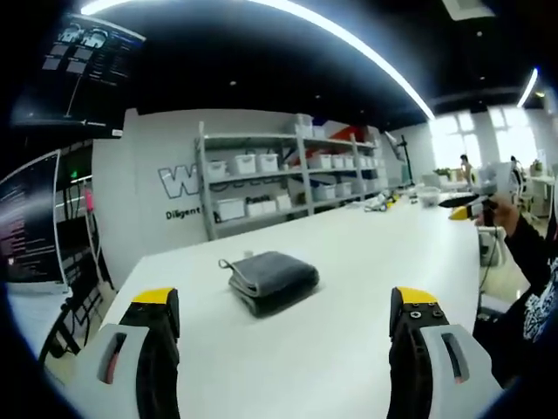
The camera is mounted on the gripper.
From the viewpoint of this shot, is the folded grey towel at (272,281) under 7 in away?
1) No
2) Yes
1

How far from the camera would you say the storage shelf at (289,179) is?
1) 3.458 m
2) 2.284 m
1

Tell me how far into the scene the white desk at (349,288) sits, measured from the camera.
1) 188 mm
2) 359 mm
2

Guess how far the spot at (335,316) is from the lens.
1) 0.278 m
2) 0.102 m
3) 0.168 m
1

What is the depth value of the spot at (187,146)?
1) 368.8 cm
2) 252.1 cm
2

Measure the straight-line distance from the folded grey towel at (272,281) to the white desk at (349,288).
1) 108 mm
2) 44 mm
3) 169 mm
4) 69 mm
3

